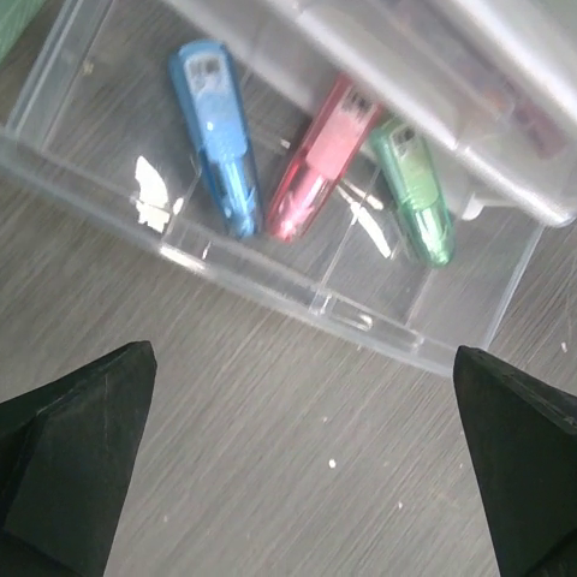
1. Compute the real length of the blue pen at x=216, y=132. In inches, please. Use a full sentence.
Along its longest axis, the blue pen at x=216, y=132 measures 3.5 inches.
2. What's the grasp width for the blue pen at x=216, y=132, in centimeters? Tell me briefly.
The blue pen at x=216, y=132 is approximately 2.5 centimeters in width.
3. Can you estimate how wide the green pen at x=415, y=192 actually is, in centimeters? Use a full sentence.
To grasp the green pen at x=415, y=192, the gripper must open about 2.6 centimeters.
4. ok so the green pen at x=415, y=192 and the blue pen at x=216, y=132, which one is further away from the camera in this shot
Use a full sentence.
Seen from the camera, of the green pen at x=415, y=192 and the blue pen at x=216, y=132 the further one is the green pen.
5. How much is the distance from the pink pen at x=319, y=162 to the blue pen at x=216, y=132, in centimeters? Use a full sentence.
Measured in 3D, the distance from the pink pen at x=319, y=162 to the blue pen at x=216, y=132 is 4.8 centimeters.
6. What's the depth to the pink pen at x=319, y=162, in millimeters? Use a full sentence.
The pink pen at x=319, y=162 lies at roughly 243 millimeters from the camera.
